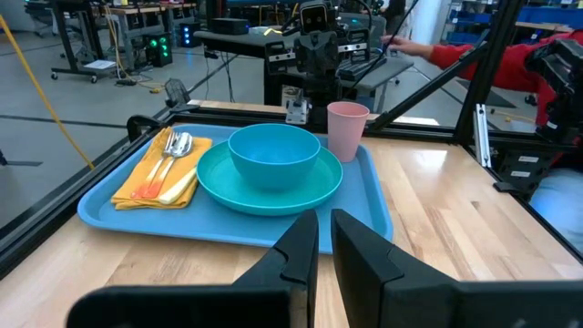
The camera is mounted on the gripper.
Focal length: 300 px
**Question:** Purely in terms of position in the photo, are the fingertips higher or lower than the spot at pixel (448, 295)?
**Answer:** Higher.

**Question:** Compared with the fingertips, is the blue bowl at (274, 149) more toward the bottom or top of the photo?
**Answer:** Top.

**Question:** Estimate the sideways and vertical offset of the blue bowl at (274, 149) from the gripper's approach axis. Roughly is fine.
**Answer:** Left: 2 inches, then down: 4 inches.

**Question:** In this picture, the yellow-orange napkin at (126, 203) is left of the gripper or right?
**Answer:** Left.

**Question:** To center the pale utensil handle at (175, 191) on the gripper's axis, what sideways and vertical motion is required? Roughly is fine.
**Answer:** Left: 8 inches, then down: 5 inches.

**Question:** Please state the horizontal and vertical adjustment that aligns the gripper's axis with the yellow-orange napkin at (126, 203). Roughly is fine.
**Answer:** Left: 10 inches, then down: 6 inches.

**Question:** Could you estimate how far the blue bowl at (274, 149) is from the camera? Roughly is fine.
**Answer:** Approx. 21 inches.

